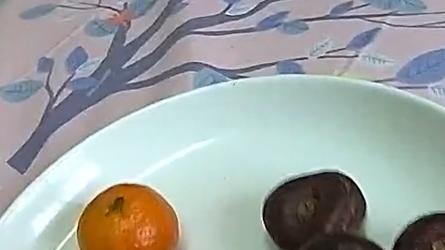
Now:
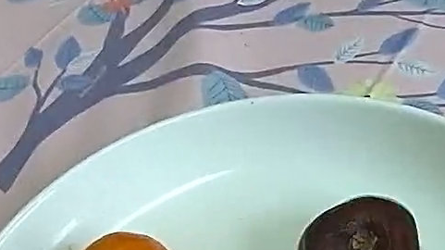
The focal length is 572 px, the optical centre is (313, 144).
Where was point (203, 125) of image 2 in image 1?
[193, 103]
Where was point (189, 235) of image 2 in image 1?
[181, 194]
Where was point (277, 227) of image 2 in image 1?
[255, 184]
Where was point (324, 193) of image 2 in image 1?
[294, 156]
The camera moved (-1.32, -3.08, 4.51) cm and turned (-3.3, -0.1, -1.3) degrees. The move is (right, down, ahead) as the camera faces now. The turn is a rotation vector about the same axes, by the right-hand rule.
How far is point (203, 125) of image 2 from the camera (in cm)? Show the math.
Match in image 1: (193, 103)
Lens distortion: small
With the camera's turn undone = (193, 103) rotated by (3.3, 0.1, 1.3) degrees = (195, 67)
Disparity in y = 67 − 125 = -58 px
Pixels from centre = 67 − 144 = -77 px
Depth = (focal length × move down − pixels from centre × move ahead) / disparity = (572 × (-3.08) − (-77) × 4.51) / (-58) = (-1761.76 − (-347.27)) / (-58) = -1414.49 / (-58) = 24.4 cm
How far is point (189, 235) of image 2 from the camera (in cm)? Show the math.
Match in image 1: (181, 194)
Lens distortion: small
With the camera's turn undone = (181, 194) rotated by (3.3, 0.1, 1.3) degrees = (182, 158)
Disparity in y = 158 − 235 = -77 px
Pixels from centre = 158 − 144 = 14 px
Depth = (focal length × move down − pixels from centre × move ahead) / disparity = (572 × (-3.08) − 14 × 4.51) / (-77) = (-1761.76 − 63.14) / (-77) = -1824.9 / (-77) = 23.7 cm
